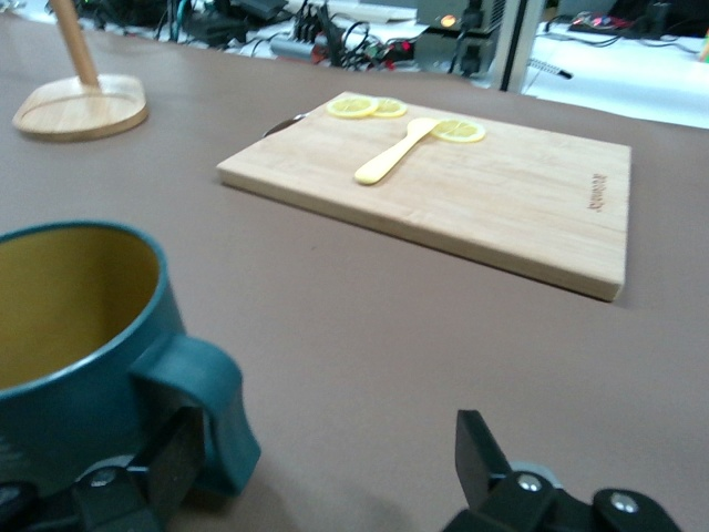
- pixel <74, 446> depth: 0.123 metres.
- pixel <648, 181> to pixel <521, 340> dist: 0.268 metres.
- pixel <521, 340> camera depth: 0.250 metres.
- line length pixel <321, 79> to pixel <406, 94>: 0.147 metres.
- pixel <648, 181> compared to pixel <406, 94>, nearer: Pixel <648, 181>.
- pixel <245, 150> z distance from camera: 0.404 metres.
